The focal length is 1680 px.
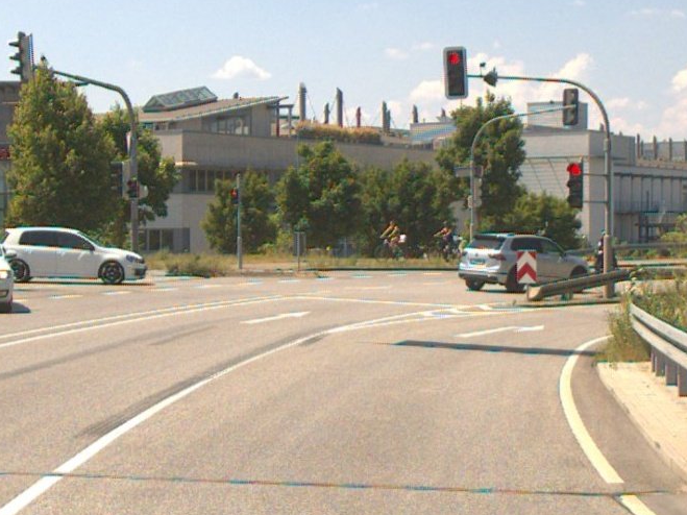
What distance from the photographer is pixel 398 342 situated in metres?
27.4

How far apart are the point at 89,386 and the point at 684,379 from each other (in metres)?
6.15

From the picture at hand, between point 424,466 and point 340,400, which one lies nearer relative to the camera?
point 424,466

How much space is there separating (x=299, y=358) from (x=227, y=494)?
12298 millimetres

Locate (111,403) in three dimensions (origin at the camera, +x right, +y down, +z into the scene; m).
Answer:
(-2.24, 1.34, 16.10)

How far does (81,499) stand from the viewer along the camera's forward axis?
33.5 feet

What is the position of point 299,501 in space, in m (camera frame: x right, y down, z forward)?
(-0.27, 1.42, 10.31)

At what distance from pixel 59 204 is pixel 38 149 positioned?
8.14ft

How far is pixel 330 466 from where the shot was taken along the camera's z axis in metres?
12.1

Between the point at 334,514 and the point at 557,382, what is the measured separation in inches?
402

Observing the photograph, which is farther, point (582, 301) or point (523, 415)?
point (582, 301)

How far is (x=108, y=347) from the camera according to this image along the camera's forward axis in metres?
23.3

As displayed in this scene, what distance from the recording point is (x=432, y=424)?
14925 millimetres

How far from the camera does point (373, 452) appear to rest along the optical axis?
12916 mm

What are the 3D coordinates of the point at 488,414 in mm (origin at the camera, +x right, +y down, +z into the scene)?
(1349, 1396, 15820)

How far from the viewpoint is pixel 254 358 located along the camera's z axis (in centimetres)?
2265

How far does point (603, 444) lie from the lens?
1355cm

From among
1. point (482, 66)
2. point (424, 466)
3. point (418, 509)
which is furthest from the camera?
point (482, 66)

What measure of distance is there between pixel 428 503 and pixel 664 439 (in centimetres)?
342

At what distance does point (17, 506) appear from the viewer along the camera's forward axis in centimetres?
990

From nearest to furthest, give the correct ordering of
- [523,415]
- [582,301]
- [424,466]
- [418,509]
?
1. [418,509]
2. [424,466]
3. [523,415]
4. [582,301]

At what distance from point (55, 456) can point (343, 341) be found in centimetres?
1482

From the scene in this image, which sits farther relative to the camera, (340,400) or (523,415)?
(340,400)
